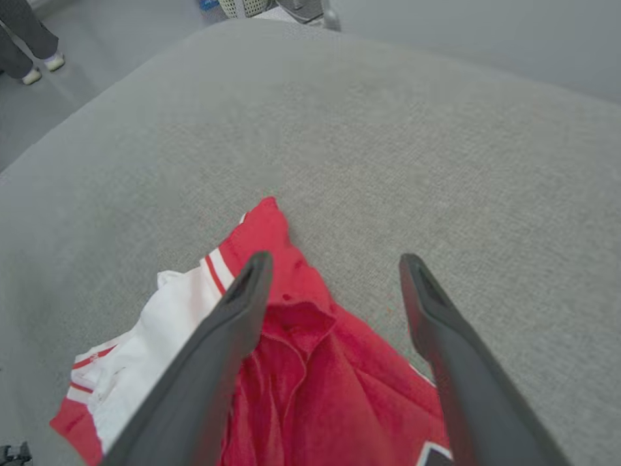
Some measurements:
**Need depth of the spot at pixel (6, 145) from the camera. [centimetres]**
About 119.9 centimetres

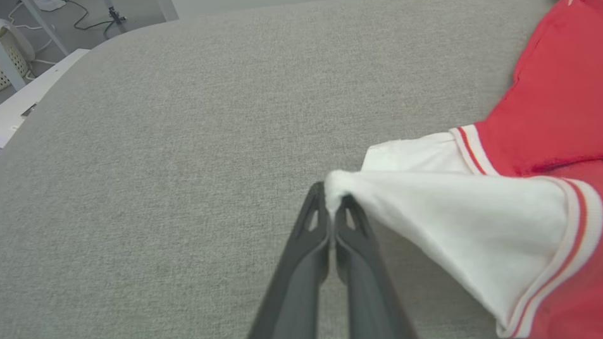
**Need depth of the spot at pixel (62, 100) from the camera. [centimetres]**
About 29.3 centimetres

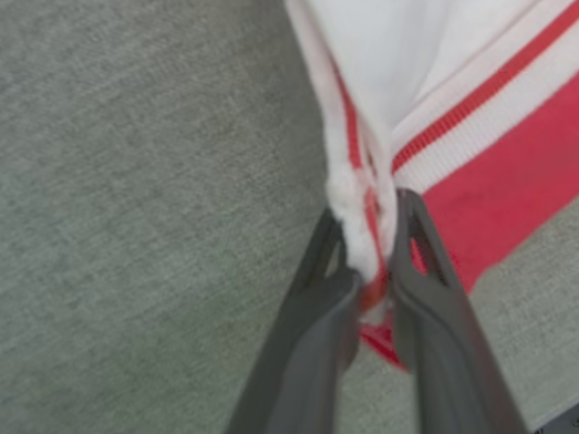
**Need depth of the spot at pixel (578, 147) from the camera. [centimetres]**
About 11.2 centimetres

